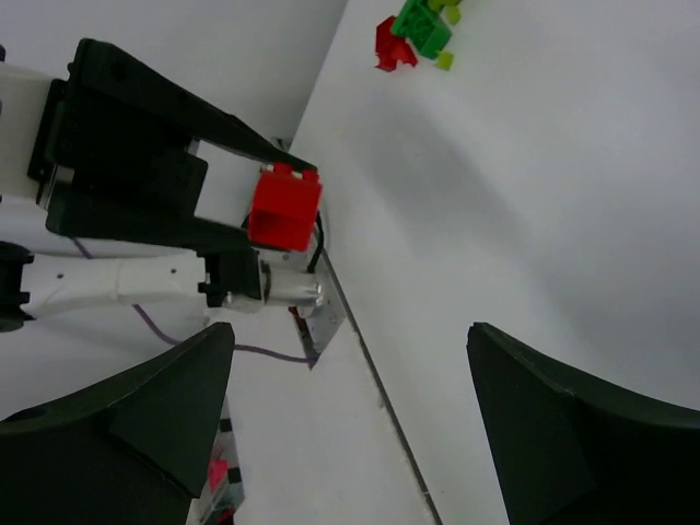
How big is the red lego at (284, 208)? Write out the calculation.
Actual size ≈ 4.0 cm
Edge pixels: (276, 246), (292, 172)
Apparent size = sqrt((292 - 276)^2 + (246 - 172)^2) = 76 px
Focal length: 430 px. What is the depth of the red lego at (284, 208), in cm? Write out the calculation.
Distance = focal length * actual size / apparent size = 430 * 4.0 / 76 = 22.6 cm
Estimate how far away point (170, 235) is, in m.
0.234
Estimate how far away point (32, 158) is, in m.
0.204
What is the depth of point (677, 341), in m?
0.255
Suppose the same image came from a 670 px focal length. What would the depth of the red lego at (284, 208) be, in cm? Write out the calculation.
Distance = focal length * actual size / apparent size = 670 * 4.0 / 76 = 35.3 cm
